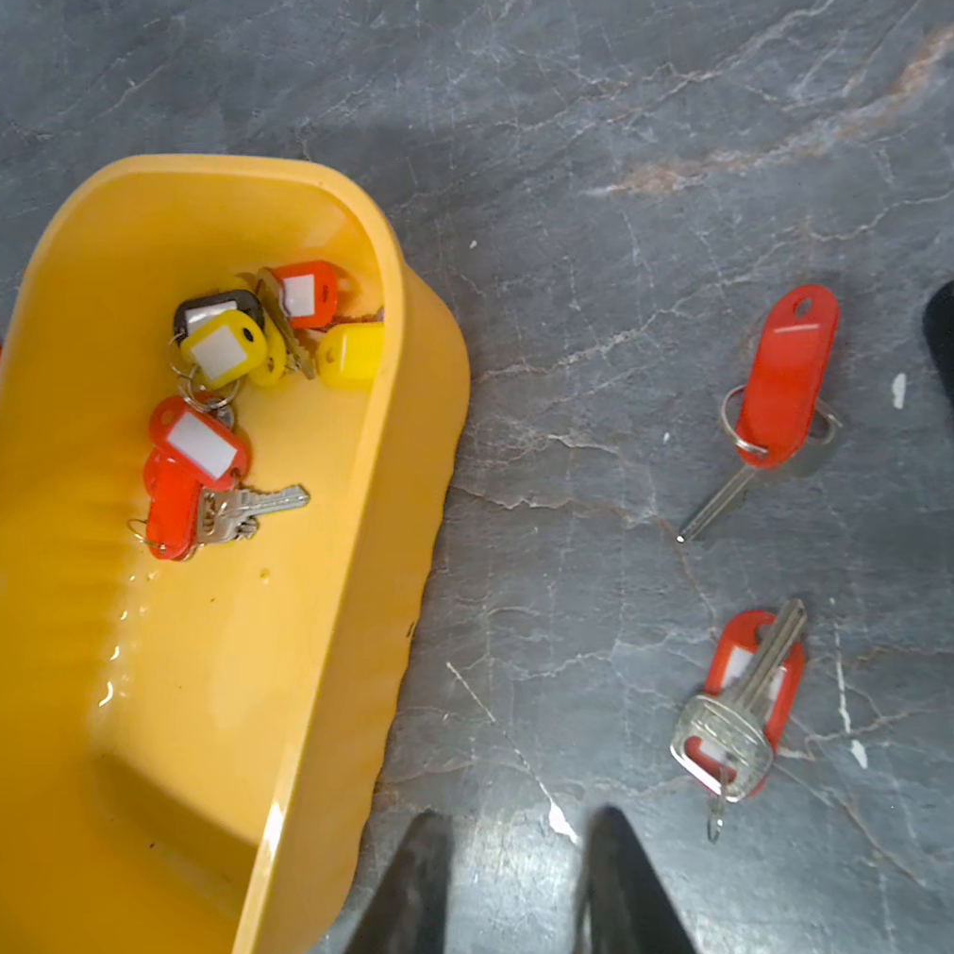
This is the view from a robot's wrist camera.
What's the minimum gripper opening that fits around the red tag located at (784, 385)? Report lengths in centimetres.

2.0 centimetres

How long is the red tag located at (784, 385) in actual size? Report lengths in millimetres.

49 millimetres

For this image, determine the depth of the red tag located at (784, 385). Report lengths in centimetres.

17.0 centimetres

